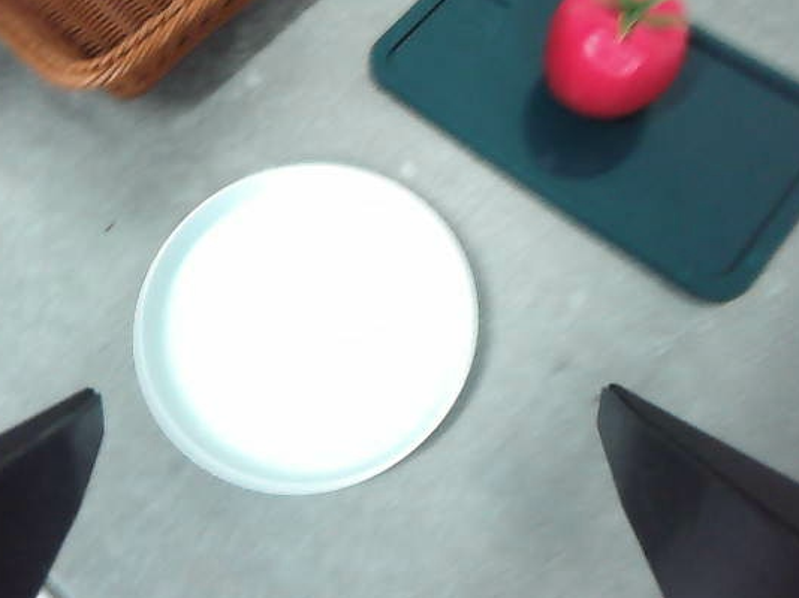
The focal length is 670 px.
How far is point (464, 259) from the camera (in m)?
0.38
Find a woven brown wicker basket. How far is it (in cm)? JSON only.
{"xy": [100, 5], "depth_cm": 47.6}
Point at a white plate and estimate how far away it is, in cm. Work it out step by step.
Location: (305, 314)
Edge pixels: (135, 328), (476, 328)
Span in pixels = 476 − 135 = 341 px
Physical span ≈ 18.7 cm
Depth = focal length × physical span ÷ span in pixels = 670 × 18.7 ÷ 341 = 36.7 cm
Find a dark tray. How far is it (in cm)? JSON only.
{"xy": [699, 184], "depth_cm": 39.6}
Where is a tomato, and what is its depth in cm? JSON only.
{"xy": [615, 50], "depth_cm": 36.2}
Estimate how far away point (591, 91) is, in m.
0.38
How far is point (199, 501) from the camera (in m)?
0.35
